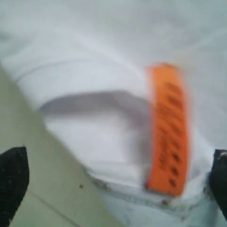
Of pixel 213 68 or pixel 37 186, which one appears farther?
pixel 37 186

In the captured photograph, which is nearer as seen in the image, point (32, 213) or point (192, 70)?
point (192, 70)

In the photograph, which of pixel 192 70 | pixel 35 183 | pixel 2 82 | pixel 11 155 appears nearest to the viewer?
pixel 11 155

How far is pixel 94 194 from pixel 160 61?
0.442ft

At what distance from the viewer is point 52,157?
0.213m

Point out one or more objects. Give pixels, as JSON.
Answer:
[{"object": "orange tag", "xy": [167, 128]}]

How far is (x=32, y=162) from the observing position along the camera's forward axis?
22.8 cm

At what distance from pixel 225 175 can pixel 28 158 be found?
0.590 ft

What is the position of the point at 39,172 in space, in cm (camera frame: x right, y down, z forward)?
(-7.1, 5.7, 23.1)

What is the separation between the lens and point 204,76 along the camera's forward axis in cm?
13.3

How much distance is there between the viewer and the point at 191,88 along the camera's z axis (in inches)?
5.44

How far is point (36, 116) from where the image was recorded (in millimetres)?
197

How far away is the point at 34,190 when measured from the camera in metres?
0.247

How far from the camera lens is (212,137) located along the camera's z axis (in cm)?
14.6

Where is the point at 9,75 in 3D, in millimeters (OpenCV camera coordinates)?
(-80, -30, 183)

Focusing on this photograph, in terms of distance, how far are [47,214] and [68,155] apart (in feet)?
0.313

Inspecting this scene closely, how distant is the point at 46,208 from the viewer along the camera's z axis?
9.99 inches

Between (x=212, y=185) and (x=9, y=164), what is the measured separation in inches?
3.82
